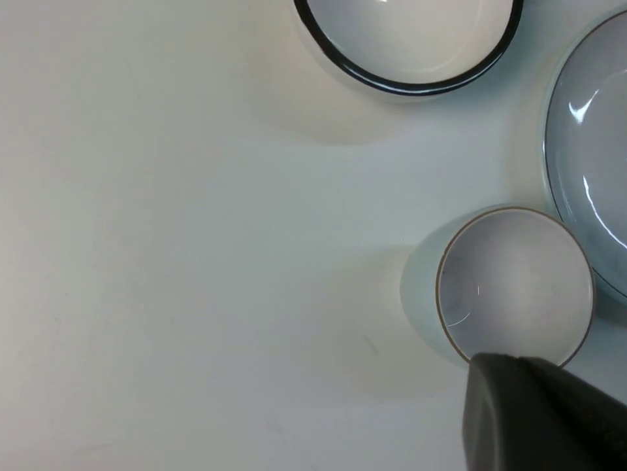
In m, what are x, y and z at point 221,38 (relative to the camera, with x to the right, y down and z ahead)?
(-0.048, -0.102, 0.306)

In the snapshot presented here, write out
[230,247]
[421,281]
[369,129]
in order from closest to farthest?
1. [421,281]
2. [230,247]
3. [369,129]

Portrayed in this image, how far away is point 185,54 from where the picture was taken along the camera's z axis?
301 millimetres

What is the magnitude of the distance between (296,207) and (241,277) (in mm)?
46

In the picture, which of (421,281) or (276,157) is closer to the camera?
(421,281)

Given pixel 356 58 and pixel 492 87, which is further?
pixel 492 87

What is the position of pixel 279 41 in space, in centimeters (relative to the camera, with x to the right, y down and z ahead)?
(-1.8, -10.2, 31.3)

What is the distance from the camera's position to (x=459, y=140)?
33.0 centimetres

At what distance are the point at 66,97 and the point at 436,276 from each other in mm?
196

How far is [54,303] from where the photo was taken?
277mm

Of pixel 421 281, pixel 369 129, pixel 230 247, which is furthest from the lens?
pixel 369 129

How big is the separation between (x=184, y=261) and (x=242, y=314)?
0.129 feet

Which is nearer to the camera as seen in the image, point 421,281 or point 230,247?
point 421,281

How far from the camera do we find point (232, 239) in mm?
298

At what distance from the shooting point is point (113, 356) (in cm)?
28.1

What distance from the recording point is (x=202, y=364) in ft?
0.95

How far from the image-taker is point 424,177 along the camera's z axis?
324 mm

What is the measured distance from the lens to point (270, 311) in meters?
0.30

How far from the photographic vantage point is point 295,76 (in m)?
0.31

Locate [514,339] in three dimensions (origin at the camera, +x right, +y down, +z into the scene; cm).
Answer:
(10.6, 5.5, 31.6)

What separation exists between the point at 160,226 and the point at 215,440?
10.9cm

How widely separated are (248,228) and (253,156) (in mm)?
38

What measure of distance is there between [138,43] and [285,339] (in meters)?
0.17
